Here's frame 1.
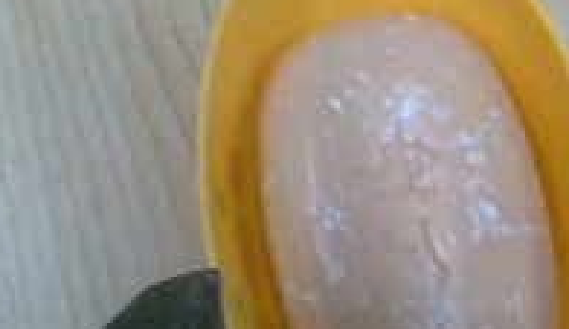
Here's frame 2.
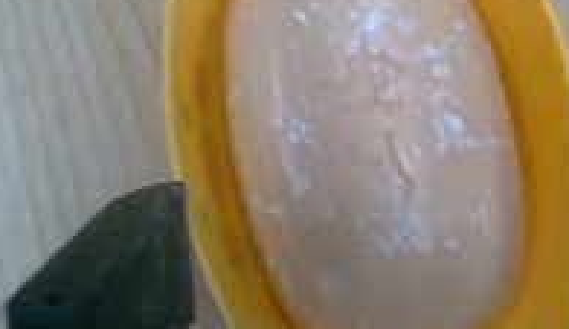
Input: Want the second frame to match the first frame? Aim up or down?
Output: up
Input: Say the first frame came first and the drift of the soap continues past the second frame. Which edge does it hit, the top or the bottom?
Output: the top
